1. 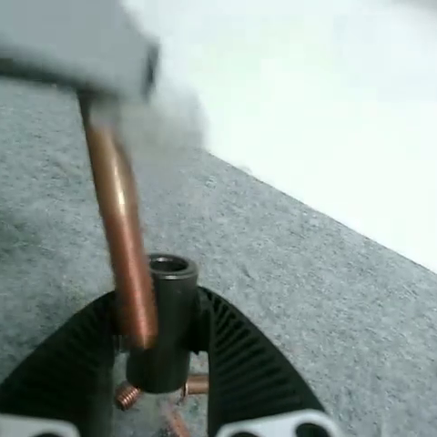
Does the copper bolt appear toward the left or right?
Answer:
Left.
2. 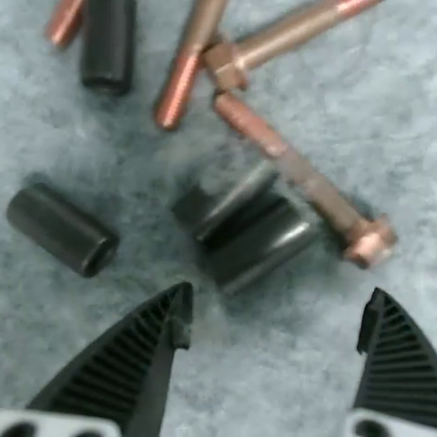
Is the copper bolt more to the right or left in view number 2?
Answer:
Right.
